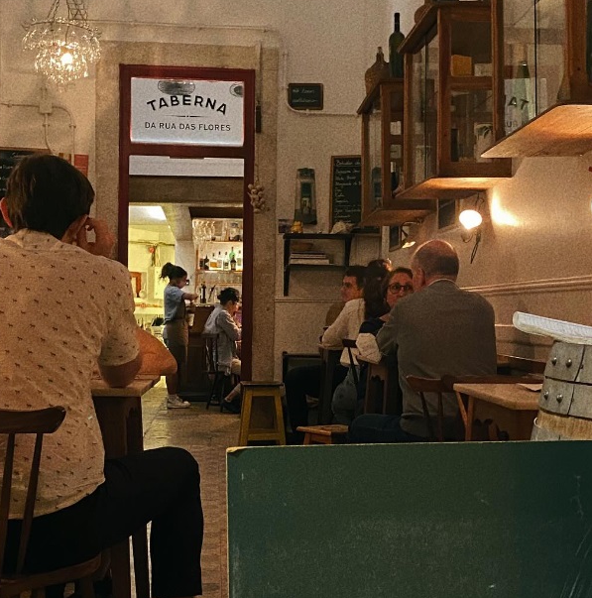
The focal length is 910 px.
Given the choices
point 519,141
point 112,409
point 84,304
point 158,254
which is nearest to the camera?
point 84,304

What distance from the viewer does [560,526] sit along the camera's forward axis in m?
0.68

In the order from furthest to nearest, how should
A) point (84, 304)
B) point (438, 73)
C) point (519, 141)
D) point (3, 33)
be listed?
point (3, 33), point (438, 73), point (519, 141), point (84, 304)

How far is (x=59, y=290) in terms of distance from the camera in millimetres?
1996

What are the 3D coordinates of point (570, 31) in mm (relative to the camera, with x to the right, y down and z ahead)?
(806, -786, 2742)

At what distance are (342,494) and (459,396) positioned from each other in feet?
8.83

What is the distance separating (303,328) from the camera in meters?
8.54

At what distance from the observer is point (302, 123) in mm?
8588

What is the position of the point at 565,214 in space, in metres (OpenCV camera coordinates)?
(1.14, -0.35, 3.91)

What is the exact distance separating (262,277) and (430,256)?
465 cm

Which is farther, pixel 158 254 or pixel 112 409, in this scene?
pixel 158 254

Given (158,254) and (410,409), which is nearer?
(410,409)

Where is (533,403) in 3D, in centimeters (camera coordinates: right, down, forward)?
(65, 29, 251)

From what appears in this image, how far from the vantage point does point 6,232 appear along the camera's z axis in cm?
822

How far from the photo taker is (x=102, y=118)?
832 cm

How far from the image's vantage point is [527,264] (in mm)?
4406

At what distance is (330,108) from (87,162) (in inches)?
90.7

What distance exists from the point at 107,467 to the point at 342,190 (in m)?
6.59

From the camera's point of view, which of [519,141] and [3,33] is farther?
[3,33]

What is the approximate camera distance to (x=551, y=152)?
3.57 metres

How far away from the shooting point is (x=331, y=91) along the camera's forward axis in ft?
28.3

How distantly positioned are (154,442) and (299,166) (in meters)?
3.21

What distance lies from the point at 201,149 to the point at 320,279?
5.42 ft
